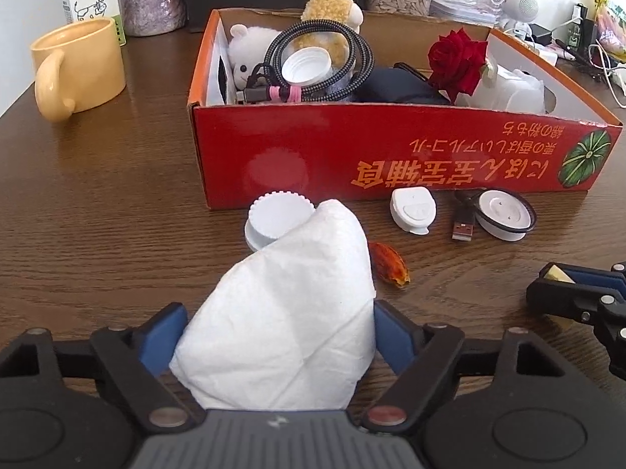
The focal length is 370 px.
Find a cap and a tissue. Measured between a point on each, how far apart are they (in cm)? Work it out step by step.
Cap: at (278, 220), depth ≈ 19.1 cm
Tissue: at (281, 332), depth ≈ 13.6 cm
Offset in the image plane ≈ 4.2 cm
Depth offset = 19.1 - 13.6 = 5.5 cm
Straight-line distance = √(offset in the image plane² + depth offset²) = √(4.2² + 5.5²) = 6.9 cm
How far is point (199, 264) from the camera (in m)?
0.197
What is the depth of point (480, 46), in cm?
23.6
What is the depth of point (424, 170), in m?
0.215
